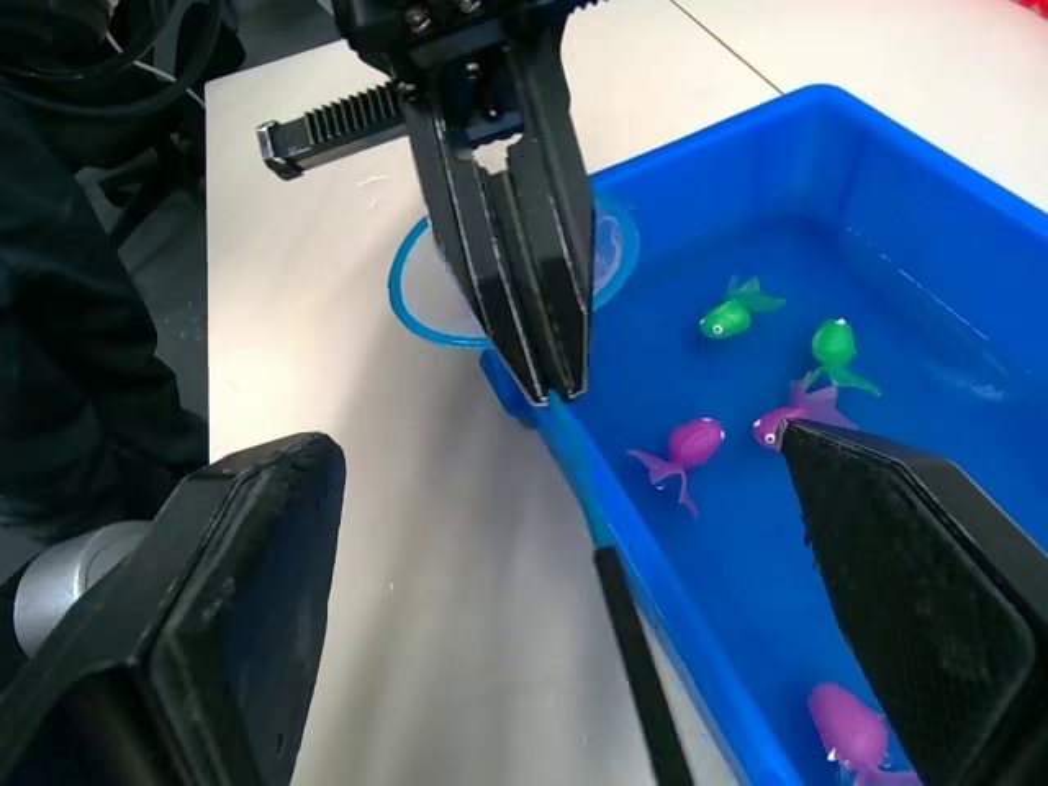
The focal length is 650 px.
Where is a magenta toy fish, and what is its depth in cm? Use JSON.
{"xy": [696, 441], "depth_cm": 24.7}
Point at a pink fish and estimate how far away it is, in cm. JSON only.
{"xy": [842, 732], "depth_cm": 18.0}
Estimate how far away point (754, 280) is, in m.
0.303
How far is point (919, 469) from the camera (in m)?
0.071
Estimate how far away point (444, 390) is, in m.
0.315
